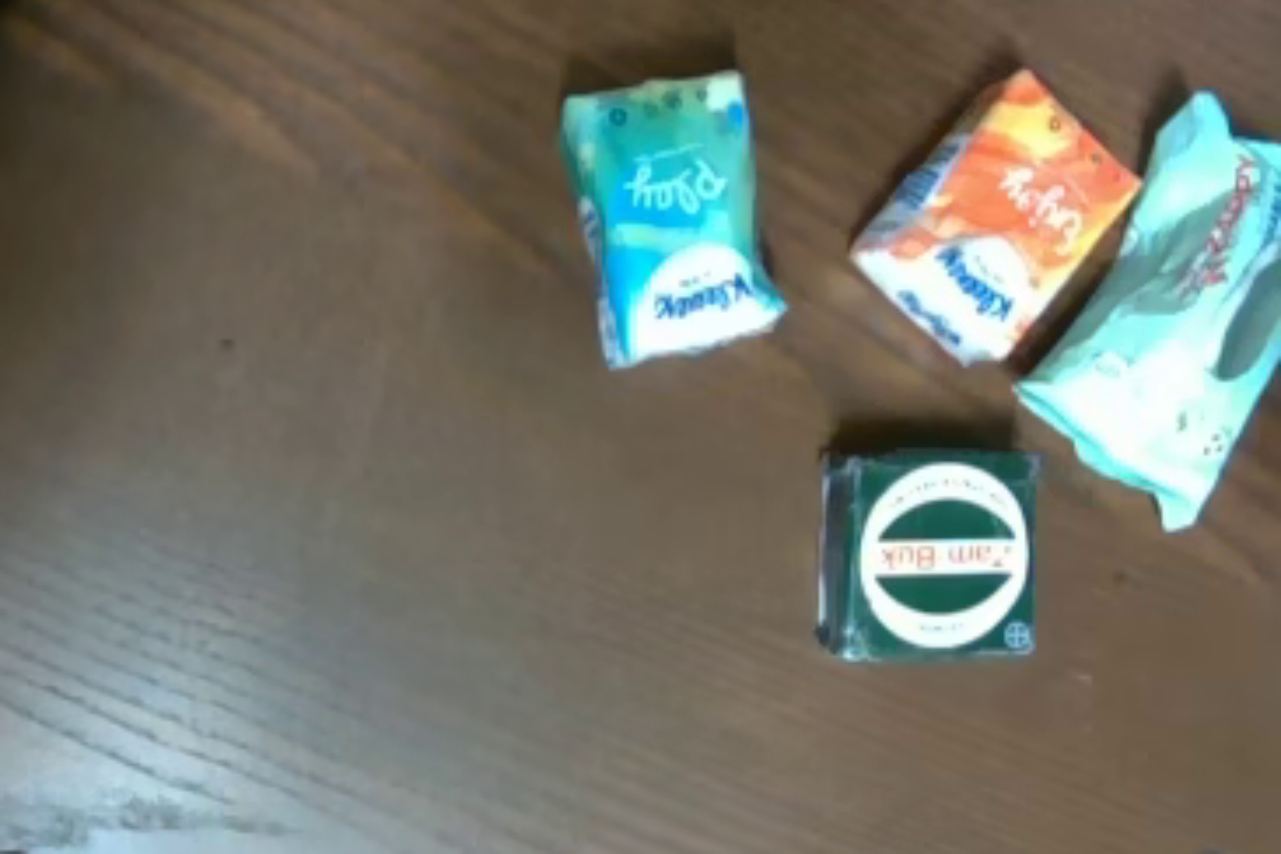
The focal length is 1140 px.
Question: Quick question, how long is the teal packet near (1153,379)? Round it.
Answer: 0.11 m

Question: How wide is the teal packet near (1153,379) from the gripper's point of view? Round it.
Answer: 0.06 m

